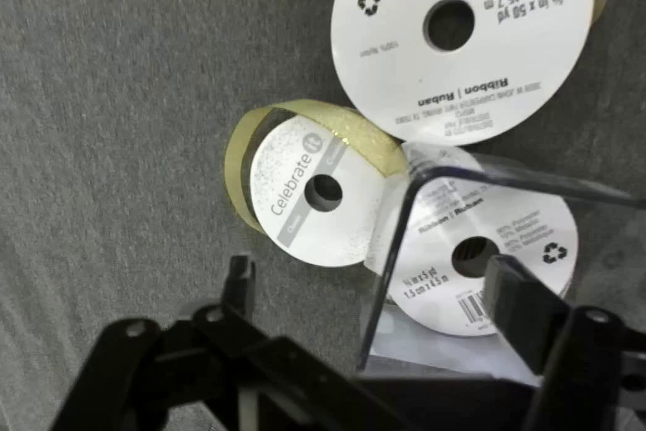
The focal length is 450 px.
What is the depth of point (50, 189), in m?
0.349
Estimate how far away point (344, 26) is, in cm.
20.8
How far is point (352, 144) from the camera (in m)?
0.217
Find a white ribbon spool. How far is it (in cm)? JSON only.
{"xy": [534, 224], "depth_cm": 19.6}
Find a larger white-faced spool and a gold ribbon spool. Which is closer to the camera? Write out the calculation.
Larger white-faced spool: pixel (386, 74), depth ≈ 20.8 cm
Gold ribbon spool: pixel (293, 167), depth ≈ 24.3 cm
Depths: 20.8 < 24.3
Closer to the camera: larger white-faced spool
